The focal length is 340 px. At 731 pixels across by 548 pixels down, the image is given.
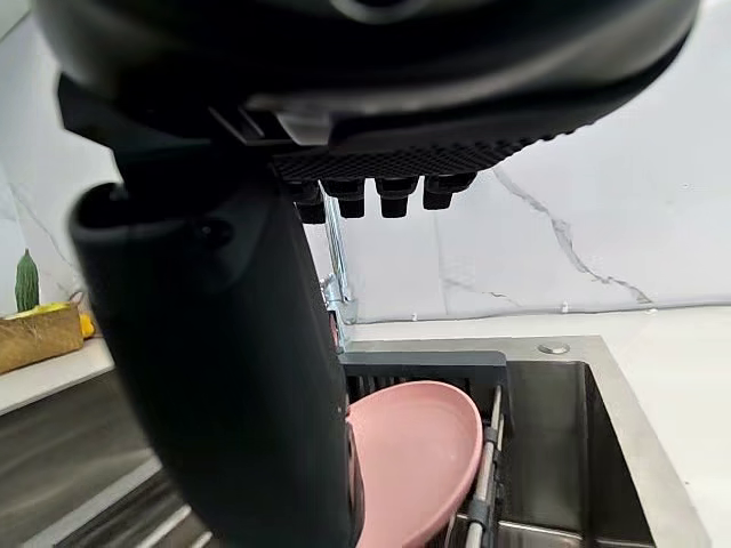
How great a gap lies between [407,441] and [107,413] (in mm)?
574

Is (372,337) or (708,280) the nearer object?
(708,280)

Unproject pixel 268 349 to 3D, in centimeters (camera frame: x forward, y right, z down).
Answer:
(5.4, -1.6, 1.1)

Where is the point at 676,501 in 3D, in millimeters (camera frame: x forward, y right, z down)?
(166, 152, 112)

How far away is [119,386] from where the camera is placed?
2.025 ft

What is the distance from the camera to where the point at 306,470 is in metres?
0.061

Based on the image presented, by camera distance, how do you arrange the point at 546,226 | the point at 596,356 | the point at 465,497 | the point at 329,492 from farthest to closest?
the point at 546,226
the point at 596,356
the point at 465,497
the point at 329,492

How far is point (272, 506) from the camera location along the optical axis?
61 millimetres

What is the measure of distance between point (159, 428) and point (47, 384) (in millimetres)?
823

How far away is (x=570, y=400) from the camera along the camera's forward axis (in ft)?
1.044

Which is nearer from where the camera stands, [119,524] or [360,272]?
[119,524]

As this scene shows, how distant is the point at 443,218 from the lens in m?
0.512

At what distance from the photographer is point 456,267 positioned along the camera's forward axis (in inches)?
20.45

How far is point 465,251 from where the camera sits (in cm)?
50.9

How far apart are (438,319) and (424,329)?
28 millimetres

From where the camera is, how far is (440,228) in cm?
51.7

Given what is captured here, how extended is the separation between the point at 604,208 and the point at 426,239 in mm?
232

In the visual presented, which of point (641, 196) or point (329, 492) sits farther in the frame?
point (641, 196)

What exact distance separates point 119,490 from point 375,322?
0.397 m

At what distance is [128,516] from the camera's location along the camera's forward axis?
25.9 centimetres

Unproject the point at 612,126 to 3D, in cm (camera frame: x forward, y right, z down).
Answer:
(41.4, 29.2, -18.3)

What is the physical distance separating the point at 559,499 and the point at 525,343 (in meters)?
0.154

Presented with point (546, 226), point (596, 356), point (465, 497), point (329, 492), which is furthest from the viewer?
point (546, 226)
